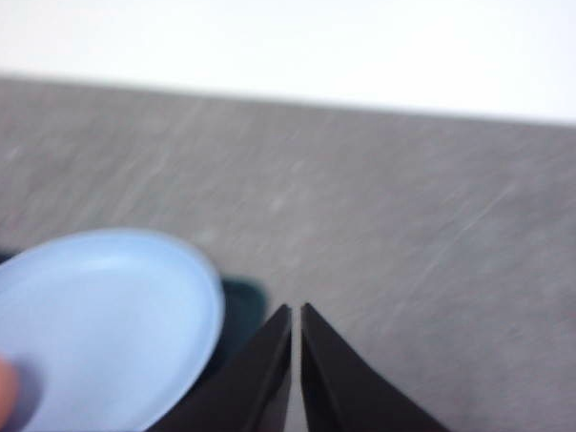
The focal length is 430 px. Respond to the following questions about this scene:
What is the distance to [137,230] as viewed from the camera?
0.431m

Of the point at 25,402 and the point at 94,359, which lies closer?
the point at 25,402

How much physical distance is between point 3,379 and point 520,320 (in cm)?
38.4

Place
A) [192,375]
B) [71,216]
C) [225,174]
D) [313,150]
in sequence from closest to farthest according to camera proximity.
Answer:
[192,375] → [71,216] → [225,174] → [313,150]

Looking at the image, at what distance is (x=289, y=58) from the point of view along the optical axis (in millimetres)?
656

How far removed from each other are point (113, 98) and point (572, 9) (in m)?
0.668

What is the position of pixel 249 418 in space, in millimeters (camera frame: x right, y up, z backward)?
(-6, -32, -69)

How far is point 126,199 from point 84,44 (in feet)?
1.129

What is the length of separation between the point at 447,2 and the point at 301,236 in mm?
404

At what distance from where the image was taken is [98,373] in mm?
302

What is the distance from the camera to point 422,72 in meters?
0.652

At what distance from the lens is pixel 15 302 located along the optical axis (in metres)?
0.340

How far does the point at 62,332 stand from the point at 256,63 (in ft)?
1.581

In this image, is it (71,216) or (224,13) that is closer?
(71,216)

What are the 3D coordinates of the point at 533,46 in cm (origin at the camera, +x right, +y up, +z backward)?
(35.2, 24.4, -61.5)

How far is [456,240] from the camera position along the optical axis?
0.445 metres

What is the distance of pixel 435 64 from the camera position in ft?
2.108

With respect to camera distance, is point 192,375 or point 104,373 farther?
point 104,373

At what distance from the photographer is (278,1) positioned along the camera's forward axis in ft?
1.991

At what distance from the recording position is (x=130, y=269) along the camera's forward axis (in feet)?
1.219

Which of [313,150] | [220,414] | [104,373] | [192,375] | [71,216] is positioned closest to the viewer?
[220,414]

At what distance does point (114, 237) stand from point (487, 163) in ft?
1.545

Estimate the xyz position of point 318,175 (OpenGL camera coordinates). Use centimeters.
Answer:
(3.7, 4.9, -52.9)
